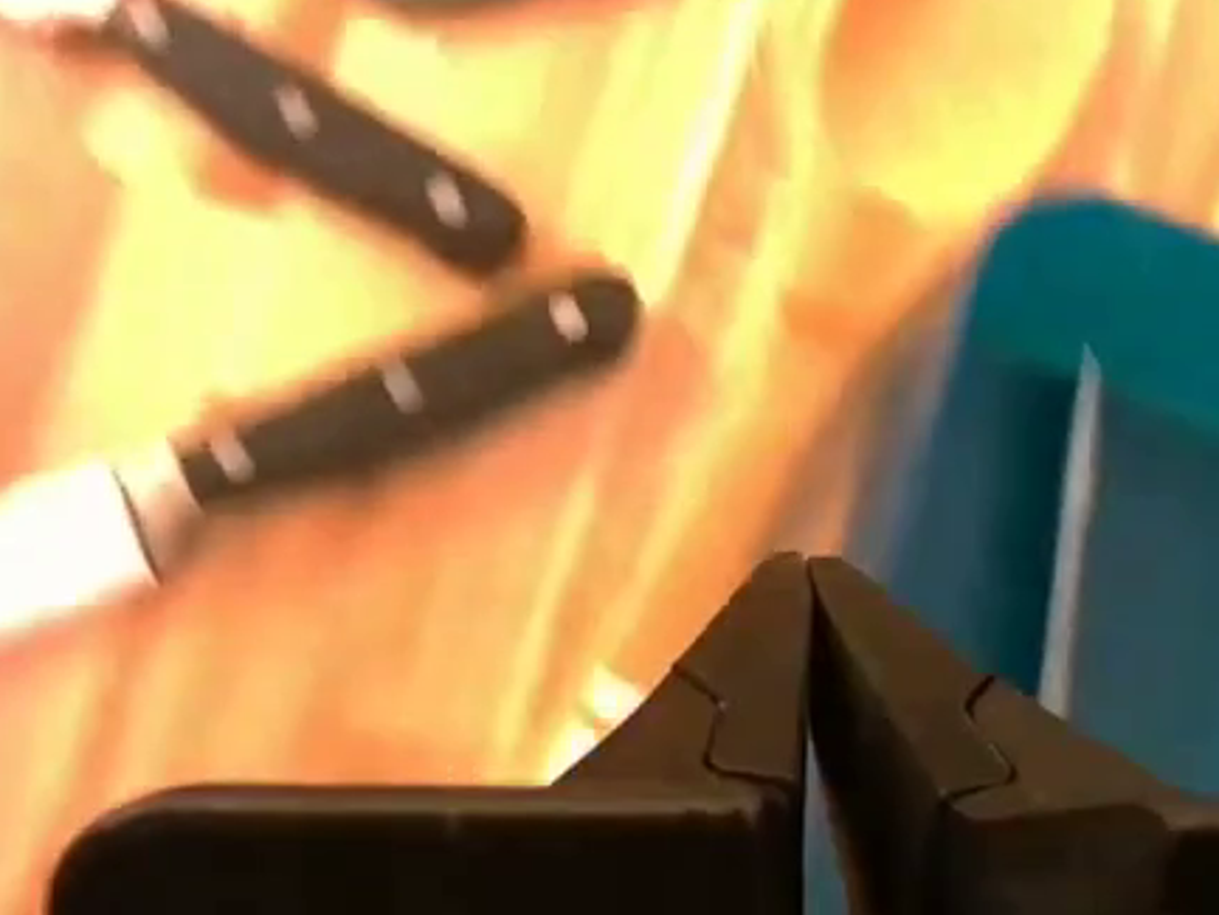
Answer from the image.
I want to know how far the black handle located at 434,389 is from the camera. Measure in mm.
about 190 mm

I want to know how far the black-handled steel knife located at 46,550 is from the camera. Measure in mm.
about 188 mm

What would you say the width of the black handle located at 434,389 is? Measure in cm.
about 2.0 cm

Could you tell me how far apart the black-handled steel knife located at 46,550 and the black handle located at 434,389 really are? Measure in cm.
about 8.7 cm

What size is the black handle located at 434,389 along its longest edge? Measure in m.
about 0.100 m

